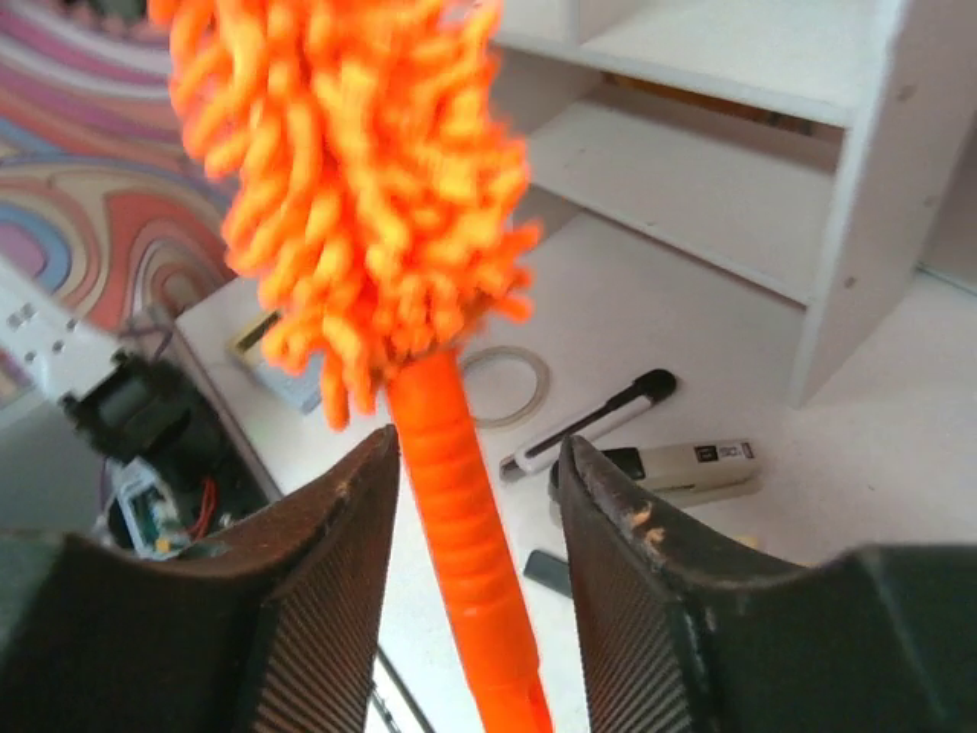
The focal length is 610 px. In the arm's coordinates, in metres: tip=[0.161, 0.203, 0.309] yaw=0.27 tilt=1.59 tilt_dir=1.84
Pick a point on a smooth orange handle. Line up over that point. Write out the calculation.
Smooth orange handle: pixel (429, 405)
Spot straight below the gripper: (605, 712)
Error right in the image ≈ -0.013 m
Error up in the image ≈ 0.013 m
Image right, in the arm's axes = (cos(yaw), sin(yaw)) = (cos(0.27), sin(0.27)) = (0.964, 0.267)
Image up, in the arm's axes = (-sin(yaw), cos(yaw)) = (-0.267, 0.964)
Move = error right × image right + error up × image up = -0.013 × (0.964, 0.267) + 0.013 × (-0.267, 0.964) = (-0.016, 0.009) m
Target = tip + move = (0.161, 0.203) + (-0.016, 0.009) = (0.145, 0.212) m
Distance to move = √((-0.016)² + 0.009²) = 0.018 m
Already lined up (within 0.02 m)? 0.018 < 0.02, so yes
